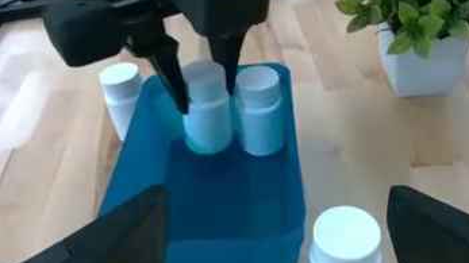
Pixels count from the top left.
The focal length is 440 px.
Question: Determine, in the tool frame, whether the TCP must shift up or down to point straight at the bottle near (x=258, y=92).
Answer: down

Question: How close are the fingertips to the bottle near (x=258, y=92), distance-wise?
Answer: 242 millimeters

